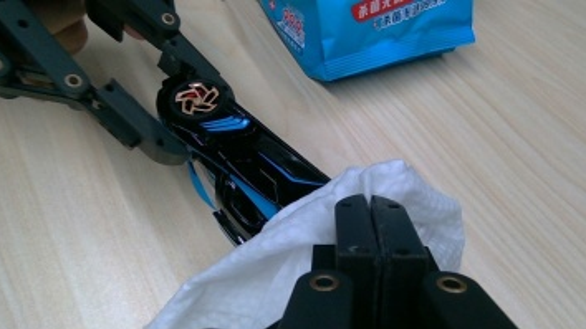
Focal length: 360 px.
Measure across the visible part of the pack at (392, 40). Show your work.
True span ~ 12.7 cm
Edge pixels: (283, 40), (474, 40)
Apparent span = 474 - 283 = 191 px
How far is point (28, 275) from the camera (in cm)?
16.4
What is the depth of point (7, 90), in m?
0.133
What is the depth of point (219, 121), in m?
0.153
